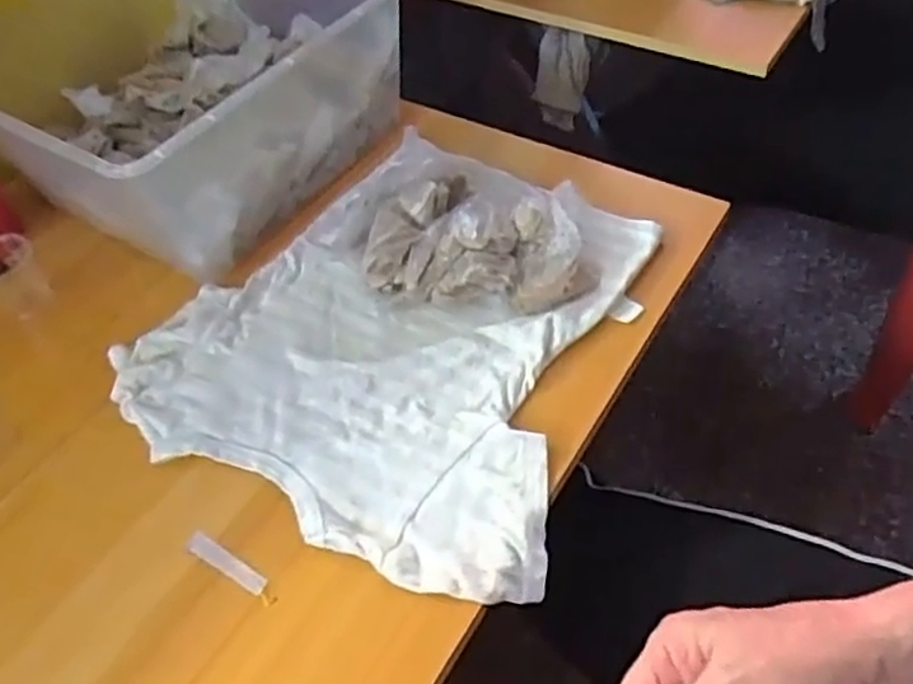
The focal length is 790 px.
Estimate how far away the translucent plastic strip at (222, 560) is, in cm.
45.6
